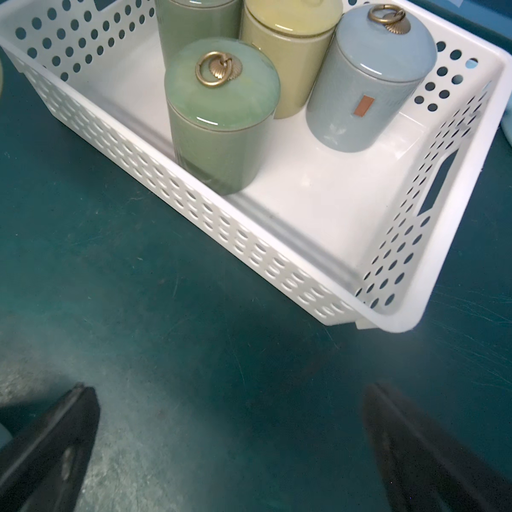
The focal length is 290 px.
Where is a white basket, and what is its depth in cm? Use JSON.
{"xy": [329, 225], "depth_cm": 26.9}
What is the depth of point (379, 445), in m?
0.090
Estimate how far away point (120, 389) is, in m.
0.205
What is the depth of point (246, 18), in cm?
23.7
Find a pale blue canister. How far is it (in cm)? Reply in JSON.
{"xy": [380, 59], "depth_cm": 21.7}
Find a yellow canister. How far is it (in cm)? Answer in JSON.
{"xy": [289, 27], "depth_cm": 22.3}
